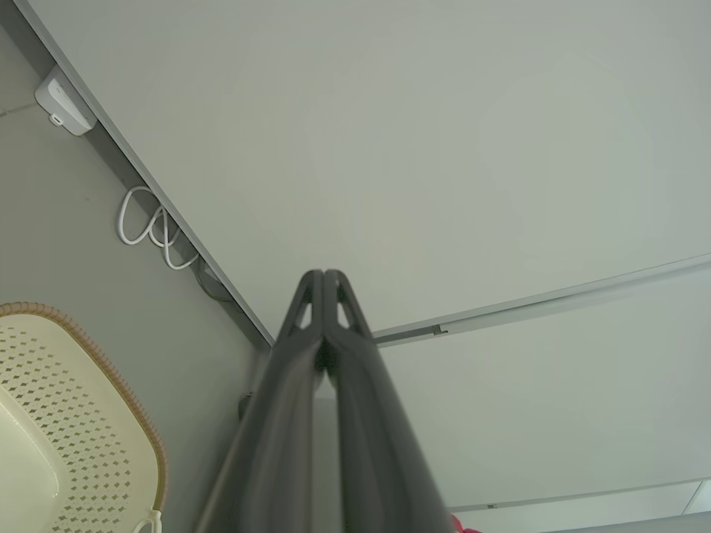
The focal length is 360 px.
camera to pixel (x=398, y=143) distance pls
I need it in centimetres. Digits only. 61.4
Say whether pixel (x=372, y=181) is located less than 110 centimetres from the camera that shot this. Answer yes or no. yes
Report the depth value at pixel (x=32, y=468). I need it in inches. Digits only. 16.0
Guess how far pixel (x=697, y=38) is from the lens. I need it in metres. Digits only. 0.513
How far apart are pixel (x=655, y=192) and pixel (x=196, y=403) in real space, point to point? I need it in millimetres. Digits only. 966
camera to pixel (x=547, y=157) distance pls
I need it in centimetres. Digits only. 62.9
